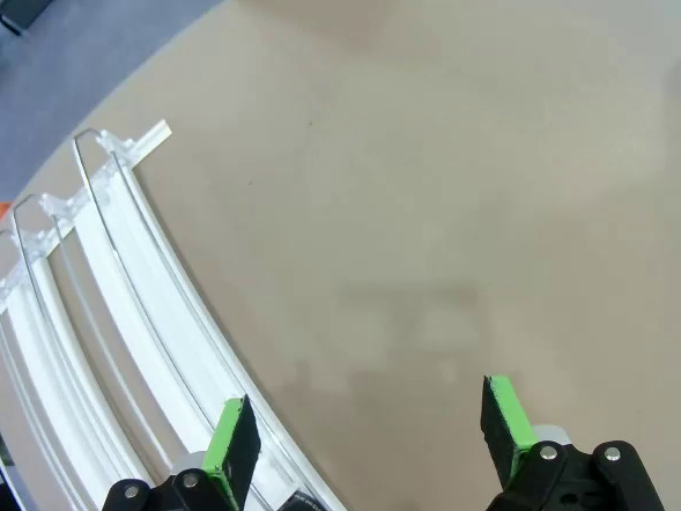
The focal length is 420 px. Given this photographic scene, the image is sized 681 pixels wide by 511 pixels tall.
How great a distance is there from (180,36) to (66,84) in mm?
1192

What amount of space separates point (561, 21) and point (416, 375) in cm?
28.2

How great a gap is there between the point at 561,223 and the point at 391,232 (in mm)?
107

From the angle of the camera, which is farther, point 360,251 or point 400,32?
point 400,32

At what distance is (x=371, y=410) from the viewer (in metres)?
0.234

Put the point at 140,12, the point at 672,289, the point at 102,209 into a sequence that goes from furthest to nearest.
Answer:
the point at 140,12 > the point at 102,209 > the point at 672,289

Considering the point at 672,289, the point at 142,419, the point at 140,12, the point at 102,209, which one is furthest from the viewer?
the point at 140,12

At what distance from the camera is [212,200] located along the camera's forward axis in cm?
27.5

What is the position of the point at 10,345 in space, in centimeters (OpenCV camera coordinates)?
(-30.1, 7.6, 29.1)

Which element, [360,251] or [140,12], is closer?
[360,251]

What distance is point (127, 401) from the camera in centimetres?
25.9

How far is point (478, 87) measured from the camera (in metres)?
0.257

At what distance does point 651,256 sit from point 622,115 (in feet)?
0.333

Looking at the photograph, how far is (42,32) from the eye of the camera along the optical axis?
122.0 cm

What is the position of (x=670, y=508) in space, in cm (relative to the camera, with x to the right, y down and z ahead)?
(22.6, 17.1, 18.2)

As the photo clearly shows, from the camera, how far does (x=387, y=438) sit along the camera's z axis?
0.229 m

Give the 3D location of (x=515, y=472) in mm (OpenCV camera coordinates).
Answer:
(47, 58, 95)

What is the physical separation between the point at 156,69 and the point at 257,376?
0.260 m

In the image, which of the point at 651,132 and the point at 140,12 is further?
the point at 140,12

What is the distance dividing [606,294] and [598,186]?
0.070 metres

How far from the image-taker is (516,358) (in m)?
0.225

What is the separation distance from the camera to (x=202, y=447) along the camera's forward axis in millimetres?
240

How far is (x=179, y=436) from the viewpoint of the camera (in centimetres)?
24.6
